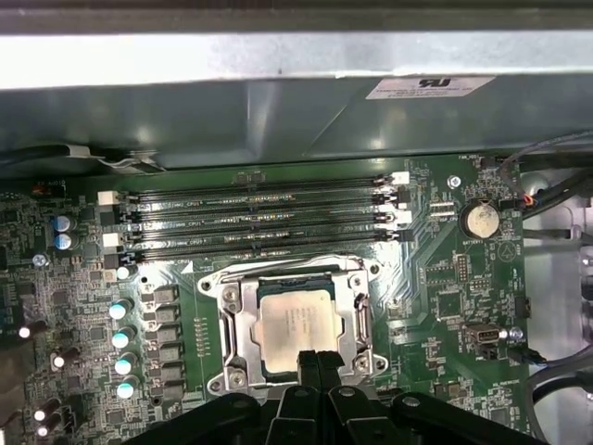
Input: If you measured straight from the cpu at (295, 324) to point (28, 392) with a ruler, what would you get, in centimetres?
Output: About 14.2 centimetres.
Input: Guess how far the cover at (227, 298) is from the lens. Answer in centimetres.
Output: Approximately 19.4 centimetres.
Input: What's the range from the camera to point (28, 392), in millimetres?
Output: The depth is 188 millimetres.
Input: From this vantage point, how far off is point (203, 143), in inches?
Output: 6.2 inches, roughly.
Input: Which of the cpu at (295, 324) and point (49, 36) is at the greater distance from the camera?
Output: It would be the cpu at (295, 324).
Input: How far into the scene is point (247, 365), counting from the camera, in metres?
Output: I'd estimate 0.196 metres.
